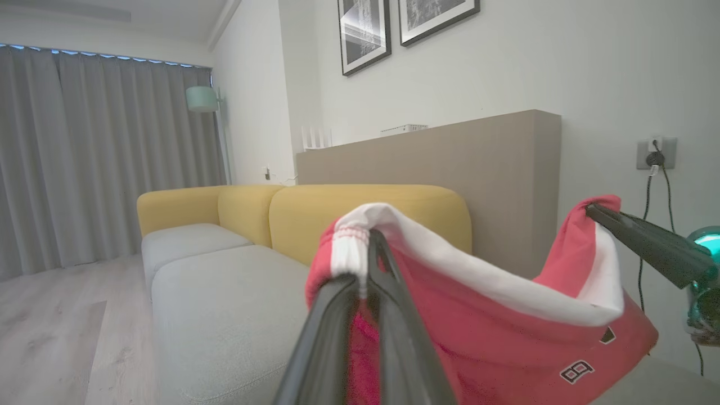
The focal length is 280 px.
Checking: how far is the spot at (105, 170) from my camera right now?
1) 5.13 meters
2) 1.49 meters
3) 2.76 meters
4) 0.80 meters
3

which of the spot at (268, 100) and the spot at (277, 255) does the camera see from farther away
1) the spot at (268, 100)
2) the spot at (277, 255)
1

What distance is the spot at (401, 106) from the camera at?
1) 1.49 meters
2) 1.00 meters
1

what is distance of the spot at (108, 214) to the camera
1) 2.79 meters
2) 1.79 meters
1

